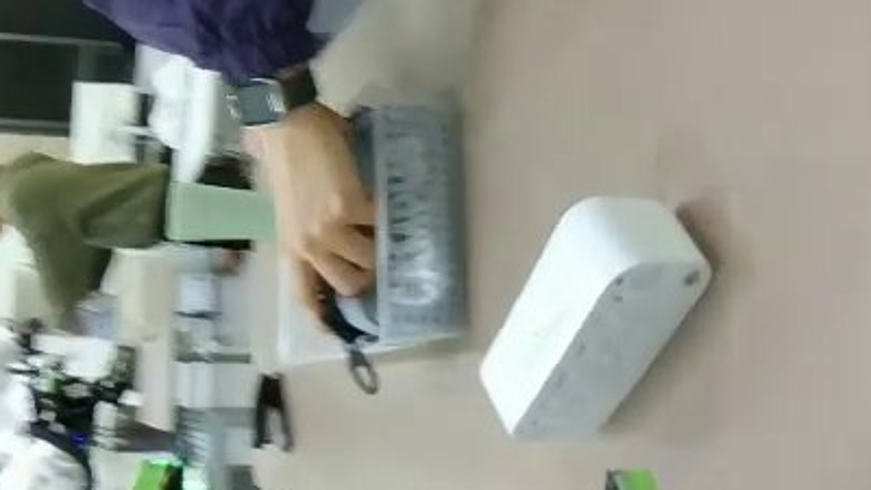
(1) Length of the white box (longest side)? Reply in plain English.
Solution: Along its longest axis, the white box measures 0.139 m.
